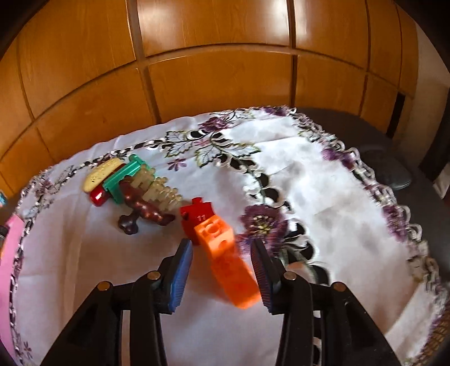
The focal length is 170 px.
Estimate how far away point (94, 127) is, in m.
0.343
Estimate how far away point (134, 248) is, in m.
0.150
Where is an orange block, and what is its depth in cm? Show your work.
Pixel: (214, 234)
Endpoints: (206, 219), (225, 251)
Size in the image = sqrt((225 - 206)^2 + (251 - 219)^2) = 37 px
Actual size: about 2.6 cm
Depth = focal length * actual size / size in the image = 170 * 2.6 / 37 = 11.9 cm
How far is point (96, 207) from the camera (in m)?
0.189
